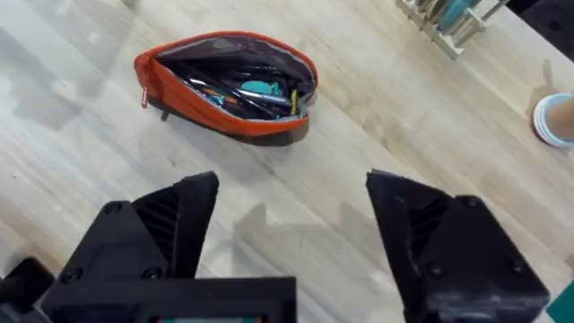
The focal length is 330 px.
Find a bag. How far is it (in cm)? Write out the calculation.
Position in the image: (224, 117)
Edge pixels: (211, 129), (239, 32)
Size in pixels = √((239 - 211)² + (129 - 32)²) = 101 px
Physical size ≈ 12.4 cm
Depth = focal length · physical size / size in pixels = 330 · 12.4 / 101 = 40.5 cm
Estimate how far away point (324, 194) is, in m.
0.455
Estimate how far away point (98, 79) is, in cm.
44.9
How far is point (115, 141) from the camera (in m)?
0.439
